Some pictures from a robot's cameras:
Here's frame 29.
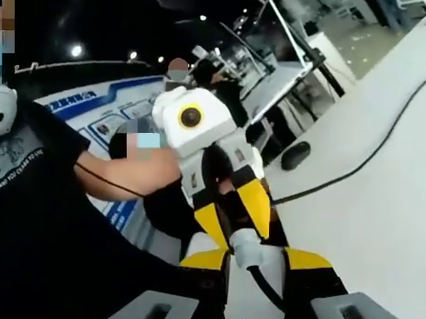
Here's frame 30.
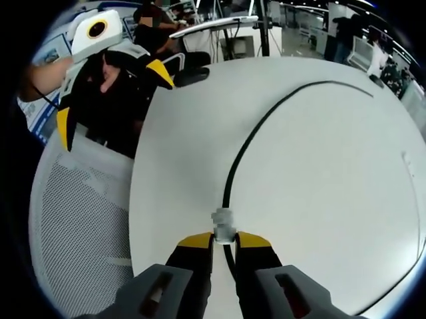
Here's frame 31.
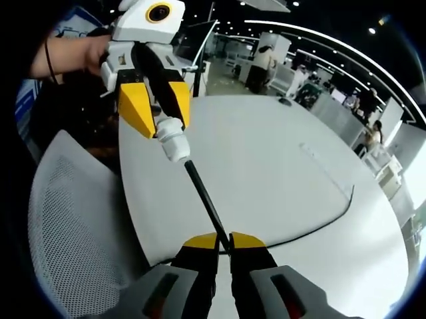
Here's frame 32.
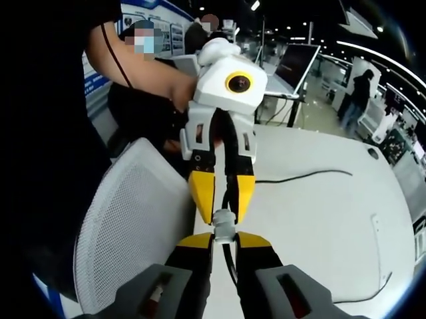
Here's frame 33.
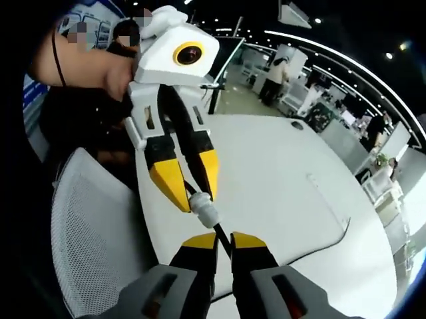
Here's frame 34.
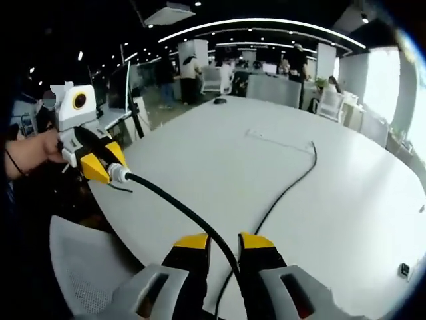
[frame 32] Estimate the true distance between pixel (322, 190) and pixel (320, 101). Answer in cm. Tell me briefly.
The distance from pixel (322, 190) to pixel (320, 101) is 425 centimetres.
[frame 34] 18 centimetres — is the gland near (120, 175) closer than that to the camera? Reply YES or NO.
YES
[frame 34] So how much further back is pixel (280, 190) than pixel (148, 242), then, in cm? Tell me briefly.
The depth gap between pixel (148, 242) and the farther pixel (280, 190) is 10 centimetres.
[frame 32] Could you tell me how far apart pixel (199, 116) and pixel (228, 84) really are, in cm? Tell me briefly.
The segment joining pixel (199, 116) and pixel (228, 84) has a length of 5 centimetres.
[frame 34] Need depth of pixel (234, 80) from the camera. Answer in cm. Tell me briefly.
Pixel (234, 80) lies at roughly 252 centimetres from the camera.
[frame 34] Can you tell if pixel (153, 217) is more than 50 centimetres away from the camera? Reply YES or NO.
NO
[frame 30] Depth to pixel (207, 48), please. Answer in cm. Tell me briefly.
Pixel (207, 48) lies at roughly 113 centimetres from the camera.
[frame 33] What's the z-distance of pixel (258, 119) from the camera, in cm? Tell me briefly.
From the lens, pixel (258, 119) is about 73 centimetres away.
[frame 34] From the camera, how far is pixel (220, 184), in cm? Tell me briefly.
Pixel (220, 184) has a depth from the camera of 38 centimetres.
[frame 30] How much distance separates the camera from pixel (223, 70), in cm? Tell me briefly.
Pixel (223, 70) lies at roughly 32 centimetres from the camera.
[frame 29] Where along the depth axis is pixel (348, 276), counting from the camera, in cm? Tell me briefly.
Seen from the camera, pixel (348, 276) lies at a depth of 19 centimetres.
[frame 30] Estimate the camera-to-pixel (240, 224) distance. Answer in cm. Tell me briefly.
The range from the camera to pixel (240, 224) is 14 centimetres.
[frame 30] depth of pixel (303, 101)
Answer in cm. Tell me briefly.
From the lens, pixel (303, 101) is about 21 centimetres away.
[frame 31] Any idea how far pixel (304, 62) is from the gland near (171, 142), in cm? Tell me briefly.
The distance from pixel (304, 62) to the gland near (171, 142) is 377 centimetres.
